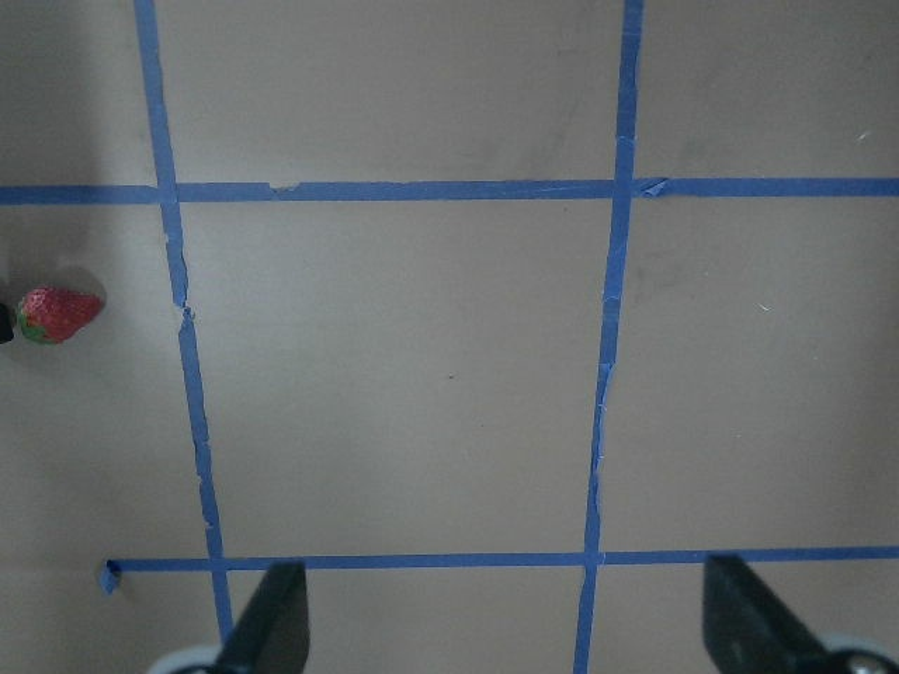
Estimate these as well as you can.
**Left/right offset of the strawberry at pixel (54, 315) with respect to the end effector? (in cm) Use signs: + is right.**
-22.2

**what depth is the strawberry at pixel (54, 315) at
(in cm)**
34.0

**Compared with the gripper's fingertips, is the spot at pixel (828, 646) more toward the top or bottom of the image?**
bottom

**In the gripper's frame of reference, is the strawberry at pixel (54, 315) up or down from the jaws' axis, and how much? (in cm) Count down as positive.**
-5.1

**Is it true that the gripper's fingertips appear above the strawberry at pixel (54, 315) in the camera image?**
no

